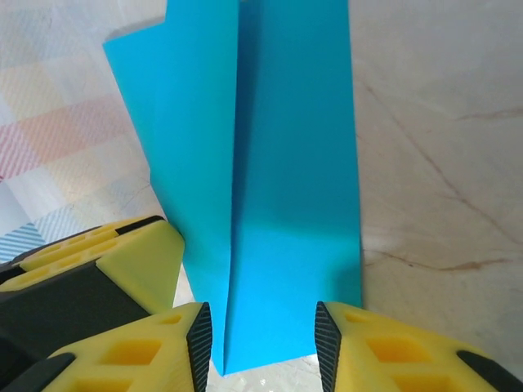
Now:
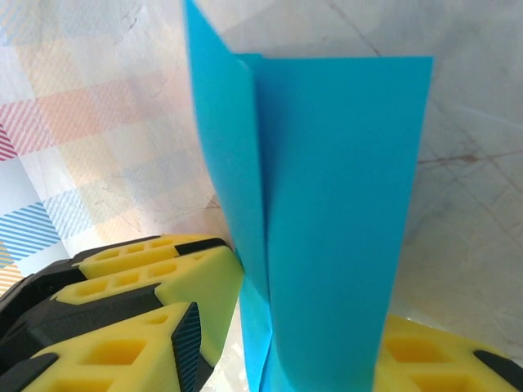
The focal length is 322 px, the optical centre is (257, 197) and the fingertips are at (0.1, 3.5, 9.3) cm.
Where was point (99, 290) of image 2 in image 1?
[40, 275]
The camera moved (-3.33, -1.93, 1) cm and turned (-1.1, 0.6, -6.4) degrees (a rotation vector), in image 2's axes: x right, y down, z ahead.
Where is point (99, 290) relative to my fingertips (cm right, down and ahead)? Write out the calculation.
In image 1: (40, 275)
Lens distortion: small
With the camera's turn undone = (40, 275) rotated by (1.1, -0.6, 6.4) degrees = (29, 244)
Disparity in x = 29 − 99 = -70 px
Pixels from centre = 29 − 257 = -228 px
Depth = (focal length × move right − pixels from centre × move ahead) ÷ disparity = (322 × (-3.33) − (-228) × 1) ÷ (-70) = (-1072.26 − (-228)) ÷ (-70) = -844.26 ÷ (-70) = 12.1 cm
Right of the camera = (x − centre x) × depth ÷ focal length = (99 − 257) × 12.1 ÷ 322 = -5.9 cm
Down from the camera = (y − centre y) × depth ÷ focal length = (290 − 197) × 12.1 ÷ 322 = 3.5 cm
From the fingertips = (right, down, depth) − fingertips = (-5.9, 3.5, 12.1) − (0.1, 3.5, 9.3) = (-6.0, 0.0, 2.8) cm
Between the fingers? no
